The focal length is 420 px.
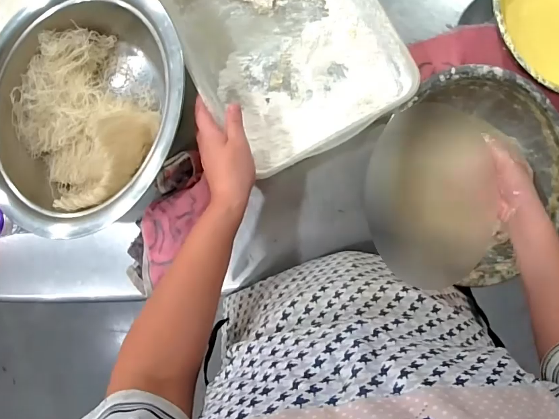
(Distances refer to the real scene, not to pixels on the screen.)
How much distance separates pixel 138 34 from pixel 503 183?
0.548m

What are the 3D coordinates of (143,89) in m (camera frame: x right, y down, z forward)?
(-0.205, -0.168, 0.565)

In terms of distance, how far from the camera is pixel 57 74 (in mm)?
521

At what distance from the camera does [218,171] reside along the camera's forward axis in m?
0.451

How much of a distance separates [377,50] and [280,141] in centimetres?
18.5

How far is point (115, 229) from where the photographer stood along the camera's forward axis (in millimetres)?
587

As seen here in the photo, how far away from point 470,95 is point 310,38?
0.242m

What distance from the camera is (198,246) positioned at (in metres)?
0.406

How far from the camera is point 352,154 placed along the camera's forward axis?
573 millimetres

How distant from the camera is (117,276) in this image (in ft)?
1.979

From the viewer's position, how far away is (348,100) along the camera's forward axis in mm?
548

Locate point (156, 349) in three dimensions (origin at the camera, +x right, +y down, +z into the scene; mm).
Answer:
(-114, 124, 345)

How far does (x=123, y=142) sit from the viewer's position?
481mm

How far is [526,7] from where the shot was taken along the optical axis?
20.49 inches

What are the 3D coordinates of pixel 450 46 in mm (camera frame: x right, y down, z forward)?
(250, -245, 545)
